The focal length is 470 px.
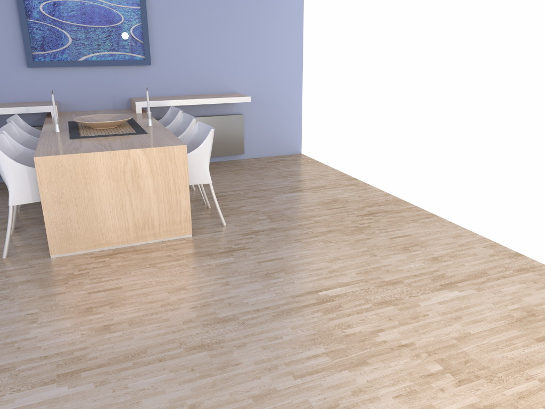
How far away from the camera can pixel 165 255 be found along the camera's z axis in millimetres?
3318

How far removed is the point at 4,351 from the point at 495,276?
2.82 metres

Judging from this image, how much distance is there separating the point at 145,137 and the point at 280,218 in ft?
4.22

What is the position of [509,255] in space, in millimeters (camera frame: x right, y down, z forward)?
(1654, 355, 3301)

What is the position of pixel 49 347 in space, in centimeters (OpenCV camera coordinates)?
(-109, 70, 231)

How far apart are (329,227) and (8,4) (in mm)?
3878

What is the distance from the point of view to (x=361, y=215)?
409 cm

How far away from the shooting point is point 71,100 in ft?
17.0

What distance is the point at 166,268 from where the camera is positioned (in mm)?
3127

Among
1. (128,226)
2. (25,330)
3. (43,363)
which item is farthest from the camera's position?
(128,226)

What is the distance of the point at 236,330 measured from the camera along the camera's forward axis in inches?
96.1

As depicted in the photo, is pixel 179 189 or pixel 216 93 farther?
pixel 216 93

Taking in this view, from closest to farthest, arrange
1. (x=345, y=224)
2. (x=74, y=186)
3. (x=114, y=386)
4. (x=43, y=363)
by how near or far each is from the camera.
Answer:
(x=114, y=386) < (x=43, y=363) < (x=74, y=186) < (x=345, y=224)

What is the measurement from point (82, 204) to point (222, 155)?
2819 millimetres

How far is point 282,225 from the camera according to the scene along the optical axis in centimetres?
388

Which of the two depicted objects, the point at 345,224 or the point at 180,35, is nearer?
the point at 345,224

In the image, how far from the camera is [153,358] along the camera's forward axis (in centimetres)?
223

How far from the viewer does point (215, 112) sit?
5.82 meters

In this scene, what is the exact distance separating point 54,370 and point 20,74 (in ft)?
12.6

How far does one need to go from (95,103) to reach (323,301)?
3.81 m

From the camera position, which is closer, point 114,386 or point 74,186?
point 114,386

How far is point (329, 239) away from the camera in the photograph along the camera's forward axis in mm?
3586

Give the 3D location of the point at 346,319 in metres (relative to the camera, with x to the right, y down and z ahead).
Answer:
(0.40, 0.62, 2.54)
